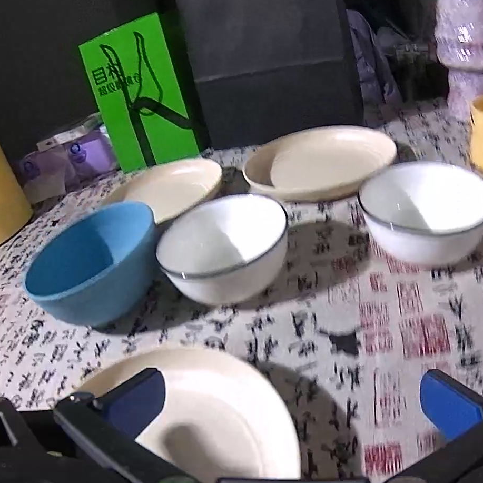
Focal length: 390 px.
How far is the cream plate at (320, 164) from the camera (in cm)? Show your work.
True span ≈ 20.2 cm
Edges: (243, 171), (395, 157)
Apparent span = sqrt((395 - 243)^2 + (171 - 157)^2) = 153 px
Depth = focal length * true span / apparent span = 390 * 20.2 / 153 = 51.5 cm
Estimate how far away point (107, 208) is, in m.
0.40
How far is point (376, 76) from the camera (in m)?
1.14
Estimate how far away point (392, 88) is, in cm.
119.9
